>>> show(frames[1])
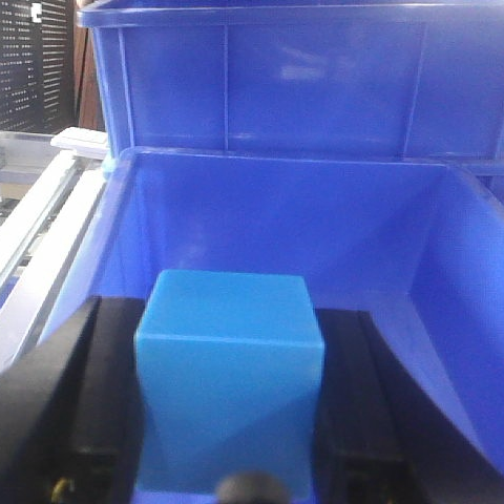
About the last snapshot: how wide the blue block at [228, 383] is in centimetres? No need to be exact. Around 3 cm.
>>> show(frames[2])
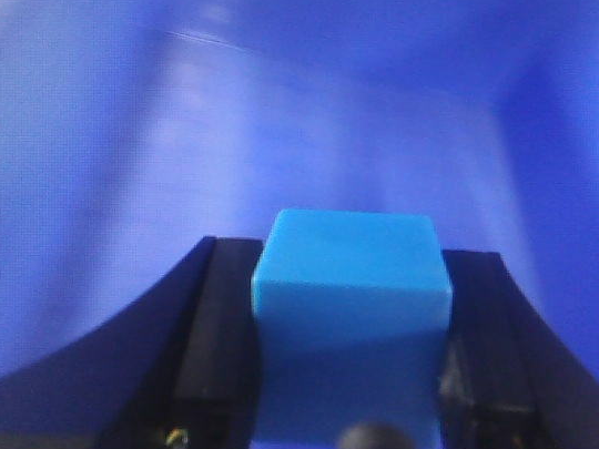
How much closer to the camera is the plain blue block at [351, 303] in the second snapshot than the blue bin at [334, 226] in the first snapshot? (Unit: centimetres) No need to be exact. 47 cm.
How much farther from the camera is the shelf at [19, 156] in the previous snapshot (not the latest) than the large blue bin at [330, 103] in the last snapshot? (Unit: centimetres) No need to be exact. 53 cm.
